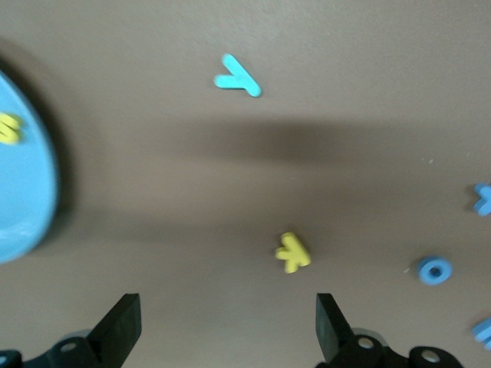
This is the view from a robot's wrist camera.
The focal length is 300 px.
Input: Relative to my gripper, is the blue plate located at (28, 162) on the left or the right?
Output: left
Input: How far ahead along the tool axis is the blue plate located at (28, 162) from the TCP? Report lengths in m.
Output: 0.088
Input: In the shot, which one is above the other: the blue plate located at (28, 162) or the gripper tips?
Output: the blue plate located at (28, 162)
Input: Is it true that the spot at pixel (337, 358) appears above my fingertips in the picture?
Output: no
